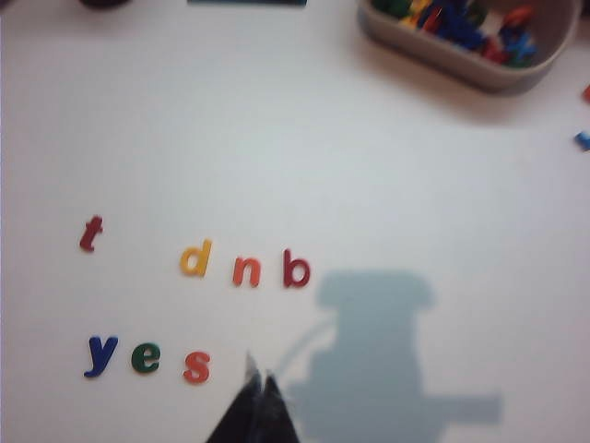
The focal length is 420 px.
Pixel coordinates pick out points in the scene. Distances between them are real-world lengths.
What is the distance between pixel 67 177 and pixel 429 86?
359 mm

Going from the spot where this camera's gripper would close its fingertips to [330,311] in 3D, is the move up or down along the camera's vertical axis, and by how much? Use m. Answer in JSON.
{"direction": "down", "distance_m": 0.039}

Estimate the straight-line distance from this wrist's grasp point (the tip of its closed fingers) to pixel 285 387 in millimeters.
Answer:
258

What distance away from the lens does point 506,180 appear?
370mm

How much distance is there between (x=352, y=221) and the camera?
14.61 inches

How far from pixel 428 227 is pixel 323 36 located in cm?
22.2

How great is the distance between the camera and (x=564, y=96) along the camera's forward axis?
15.26 inches

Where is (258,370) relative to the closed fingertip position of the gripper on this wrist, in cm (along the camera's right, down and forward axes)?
(-2.5, 8.5, 24.5)

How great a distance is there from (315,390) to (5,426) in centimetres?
25.9

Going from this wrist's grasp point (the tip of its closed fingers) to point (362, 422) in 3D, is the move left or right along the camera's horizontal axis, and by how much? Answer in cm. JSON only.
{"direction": "right", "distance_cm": 5.7}

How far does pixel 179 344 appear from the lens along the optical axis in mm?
352

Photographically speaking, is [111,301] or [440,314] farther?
[111,301]

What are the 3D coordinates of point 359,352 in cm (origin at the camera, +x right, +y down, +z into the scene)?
(4.8, 10.6, 33.9)

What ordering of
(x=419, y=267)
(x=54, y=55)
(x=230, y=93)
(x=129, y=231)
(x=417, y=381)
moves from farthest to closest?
(x=54, y=55) → (x=230, y=93) → (x=129, y=231) → (x=419, y=267) → (x=417, y=381)

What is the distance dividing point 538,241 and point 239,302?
257 mm

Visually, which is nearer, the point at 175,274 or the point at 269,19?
the point at 175,274

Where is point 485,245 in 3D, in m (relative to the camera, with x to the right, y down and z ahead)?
(0.156, 0.022, 0.355)

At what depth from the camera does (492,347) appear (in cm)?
33.1

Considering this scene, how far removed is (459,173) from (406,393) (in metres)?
0.192

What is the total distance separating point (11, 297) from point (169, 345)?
15.5 centimetres

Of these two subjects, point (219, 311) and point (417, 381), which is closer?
point (417, 381)

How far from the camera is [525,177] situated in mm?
369

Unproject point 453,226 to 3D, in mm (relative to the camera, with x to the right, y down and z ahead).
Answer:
(132, 6, 362)

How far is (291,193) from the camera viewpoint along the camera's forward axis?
15.10 inches

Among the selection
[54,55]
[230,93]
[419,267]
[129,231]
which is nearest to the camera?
[419,267]

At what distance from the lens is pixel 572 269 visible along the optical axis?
0.343m

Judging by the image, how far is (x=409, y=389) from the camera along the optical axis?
0.327 metres
